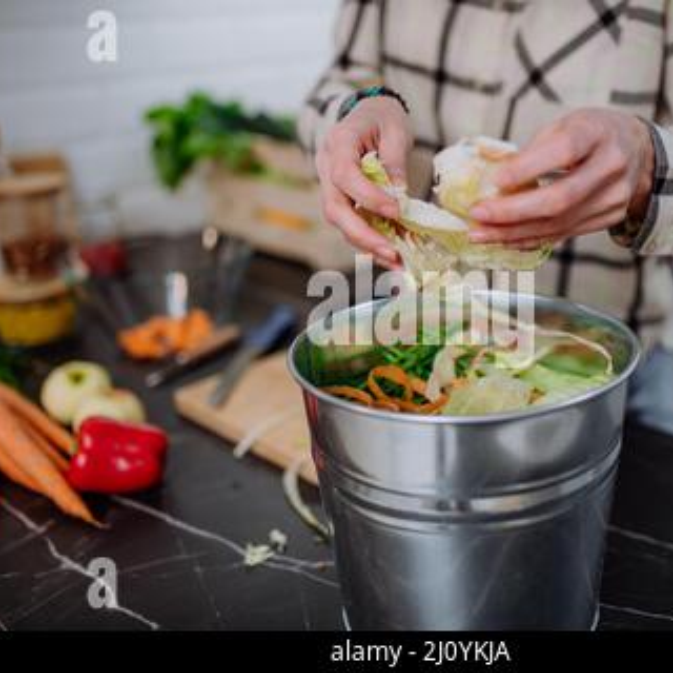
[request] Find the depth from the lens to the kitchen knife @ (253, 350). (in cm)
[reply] 122.9
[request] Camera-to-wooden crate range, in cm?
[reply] 156.0
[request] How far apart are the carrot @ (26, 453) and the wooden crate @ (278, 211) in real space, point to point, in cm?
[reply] 56.7
